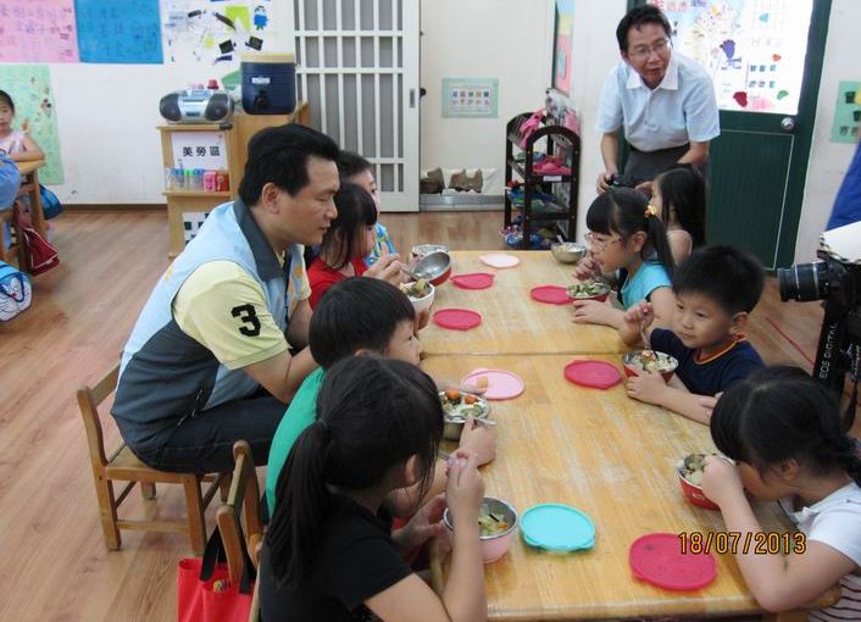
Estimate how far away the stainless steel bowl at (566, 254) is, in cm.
284.6
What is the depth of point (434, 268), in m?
2.69
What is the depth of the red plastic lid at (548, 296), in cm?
252.5
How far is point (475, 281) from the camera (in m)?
2.65
